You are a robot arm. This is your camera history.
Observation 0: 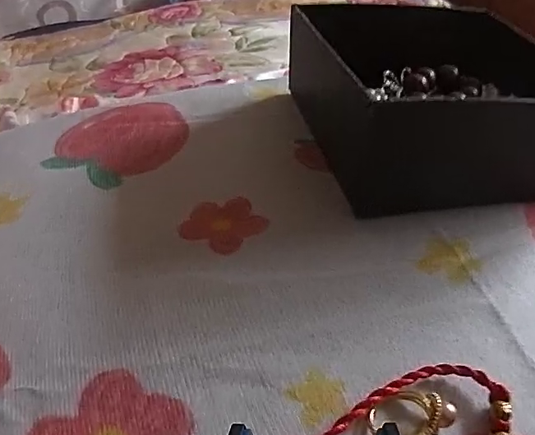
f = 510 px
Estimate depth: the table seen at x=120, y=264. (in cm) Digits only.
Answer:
19.5
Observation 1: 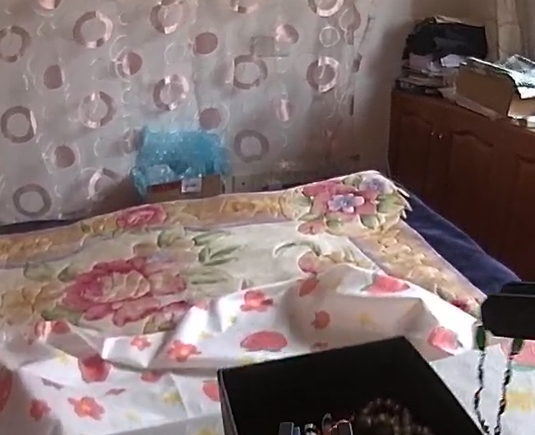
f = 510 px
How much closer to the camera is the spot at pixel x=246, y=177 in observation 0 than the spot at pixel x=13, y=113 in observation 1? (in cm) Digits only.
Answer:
154.7
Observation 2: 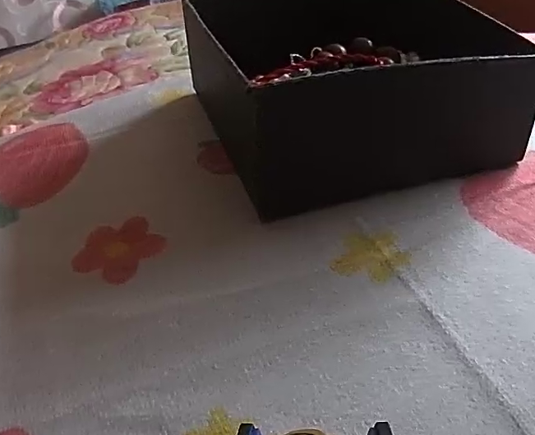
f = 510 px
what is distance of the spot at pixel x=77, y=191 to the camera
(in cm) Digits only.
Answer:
21.8
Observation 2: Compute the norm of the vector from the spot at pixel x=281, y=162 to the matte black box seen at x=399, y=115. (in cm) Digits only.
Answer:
4.5
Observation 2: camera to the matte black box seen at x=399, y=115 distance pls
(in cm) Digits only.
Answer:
17.5
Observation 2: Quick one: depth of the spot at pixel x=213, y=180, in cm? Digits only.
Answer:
21.3
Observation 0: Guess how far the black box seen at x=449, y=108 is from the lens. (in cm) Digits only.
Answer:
18.0
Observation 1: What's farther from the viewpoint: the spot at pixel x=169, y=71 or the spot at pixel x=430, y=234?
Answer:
spot at pixel x=169, y=71
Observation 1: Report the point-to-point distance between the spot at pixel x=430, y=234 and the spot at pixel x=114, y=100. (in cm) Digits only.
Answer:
133.0
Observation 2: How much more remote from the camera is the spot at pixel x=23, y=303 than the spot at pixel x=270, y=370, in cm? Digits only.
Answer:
2.8
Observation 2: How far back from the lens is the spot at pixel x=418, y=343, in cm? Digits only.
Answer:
14.5
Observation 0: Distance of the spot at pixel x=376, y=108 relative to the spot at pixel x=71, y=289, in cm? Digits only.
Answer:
13.3
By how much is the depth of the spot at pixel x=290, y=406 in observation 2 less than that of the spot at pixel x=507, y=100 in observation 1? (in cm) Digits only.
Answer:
146.2
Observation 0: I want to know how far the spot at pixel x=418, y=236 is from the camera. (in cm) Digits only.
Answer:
20.4
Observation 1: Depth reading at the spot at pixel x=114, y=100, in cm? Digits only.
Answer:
192.8
